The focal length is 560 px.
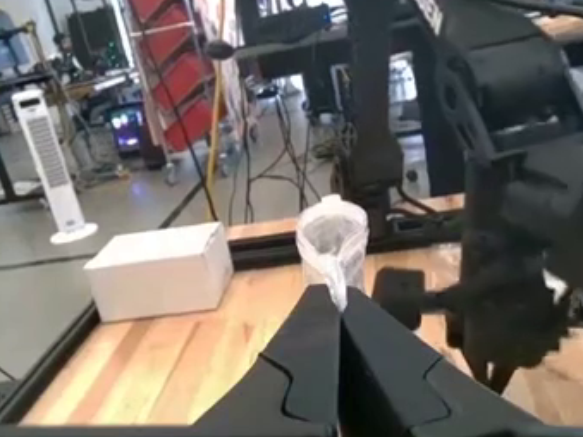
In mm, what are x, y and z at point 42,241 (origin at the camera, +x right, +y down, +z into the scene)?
(-1539, 143, 3416)

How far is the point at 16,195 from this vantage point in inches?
158.66

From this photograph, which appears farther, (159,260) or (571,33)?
(571,33)

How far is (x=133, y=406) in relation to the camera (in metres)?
0.540

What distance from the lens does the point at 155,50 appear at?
362.3 cm

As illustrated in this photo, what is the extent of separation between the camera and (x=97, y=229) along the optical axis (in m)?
3.324

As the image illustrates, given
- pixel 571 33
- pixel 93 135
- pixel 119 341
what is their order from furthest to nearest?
pixel 93 135
pixel 571 33
pixel 119 341

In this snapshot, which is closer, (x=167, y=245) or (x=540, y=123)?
(x=540, y=123)

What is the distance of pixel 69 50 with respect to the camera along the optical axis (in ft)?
14.414

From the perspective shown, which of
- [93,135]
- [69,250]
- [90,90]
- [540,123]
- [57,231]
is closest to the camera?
[540,123]

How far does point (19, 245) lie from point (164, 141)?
44.43 inches

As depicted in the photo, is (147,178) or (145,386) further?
(147,178)

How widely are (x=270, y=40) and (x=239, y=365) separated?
71.0 centimetres

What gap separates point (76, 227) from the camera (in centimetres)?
334.8

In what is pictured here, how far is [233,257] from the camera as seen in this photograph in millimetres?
790

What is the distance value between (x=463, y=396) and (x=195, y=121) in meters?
3.803

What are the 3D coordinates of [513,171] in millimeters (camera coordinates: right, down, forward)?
(136, -29, 341)

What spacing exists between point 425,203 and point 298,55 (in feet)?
1.352

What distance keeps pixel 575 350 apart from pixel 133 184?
391.3 cm

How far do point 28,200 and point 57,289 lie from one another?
5.442ft

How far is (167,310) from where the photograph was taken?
69.7 cm

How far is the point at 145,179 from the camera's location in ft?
13.835

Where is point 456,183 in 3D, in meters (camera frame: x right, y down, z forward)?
(0.325, -0.070, 1.100)
